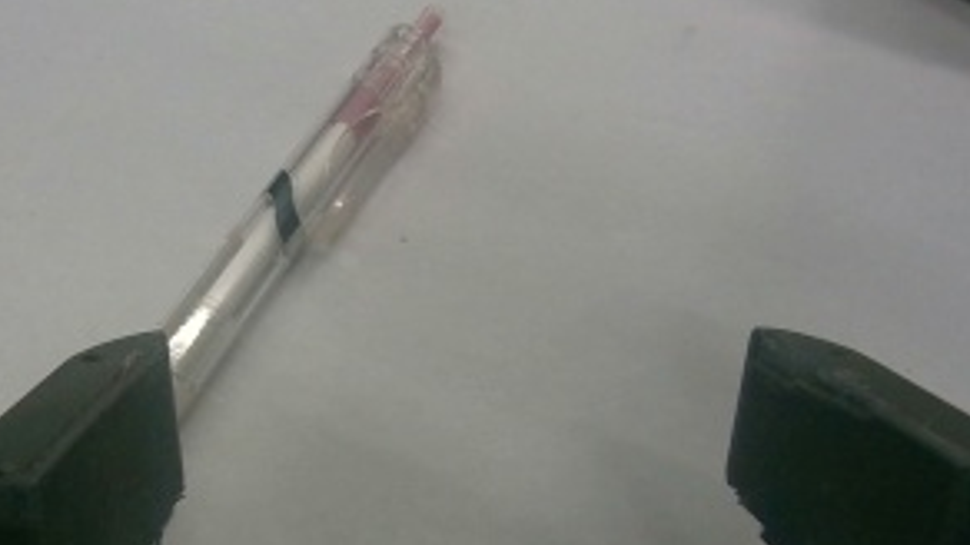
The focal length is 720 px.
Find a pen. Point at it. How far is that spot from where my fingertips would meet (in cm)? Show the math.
Where the fingertips would meet: at (460, 430), depth ≈ 11.2 cm
Pen: at (303, 207), depth ≈ 13.2 cm
Ahead = object depth - fingertip depth = 13.2 - 11.2 = 2.0 cm
Right of the fingertips ≈ -2.7 cm
Down from the fingertips ≈ -3.9 cm
Straight-line distance = sqrt(ahead^2 + right^2 + down^2) = sqrt(2.0^2 + (-2.7)^2 + (-3.9)^2) = 5.1 cm
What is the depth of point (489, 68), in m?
0.15
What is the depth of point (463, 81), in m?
0.15
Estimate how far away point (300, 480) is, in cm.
11.6
